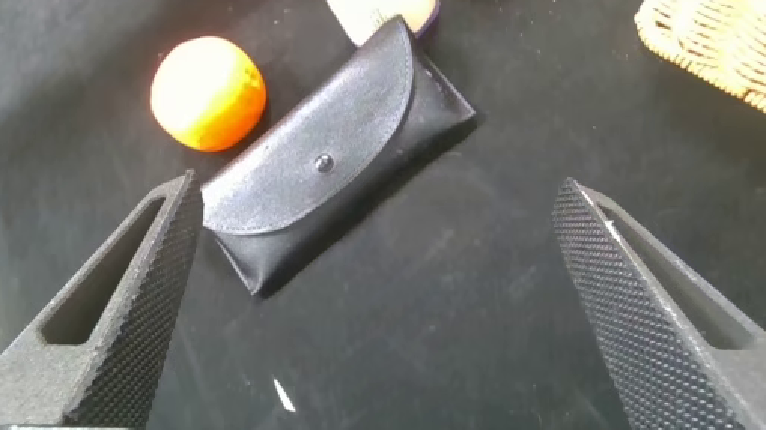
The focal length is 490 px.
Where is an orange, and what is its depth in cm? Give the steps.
Location: (208, 92)
Endpoints: (168, 54), (248, 134)
Size in the image = sqrt((248 - 168)^2 + (134 - 54)^2) = 113 px
Real size ≈ 7.5 cm
Depth = focal length * real size / size in the image = 490 * 7.5 / 113 = 32.5 cm
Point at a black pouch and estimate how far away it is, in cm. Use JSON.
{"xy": [330, 175], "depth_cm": 26.3}
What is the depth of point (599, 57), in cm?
25.1
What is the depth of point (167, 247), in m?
0.107
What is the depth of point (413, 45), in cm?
26.5
